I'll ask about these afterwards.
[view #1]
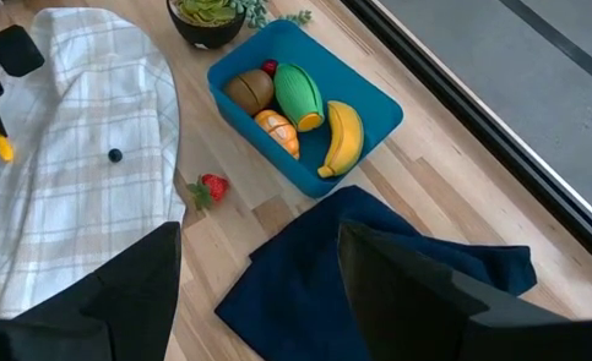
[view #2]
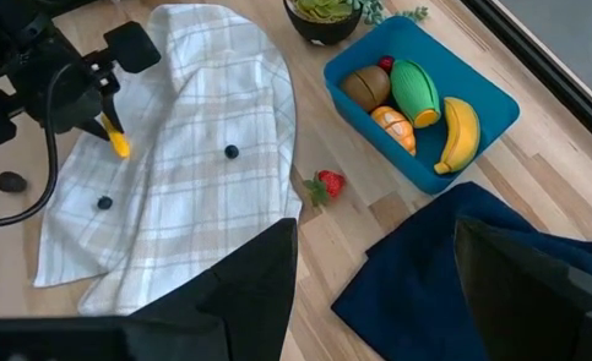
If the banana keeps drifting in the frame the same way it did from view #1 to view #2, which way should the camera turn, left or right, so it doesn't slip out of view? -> right
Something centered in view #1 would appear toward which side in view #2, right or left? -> right
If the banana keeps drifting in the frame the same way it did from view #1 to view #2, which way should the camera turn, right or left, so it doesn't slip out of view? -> right
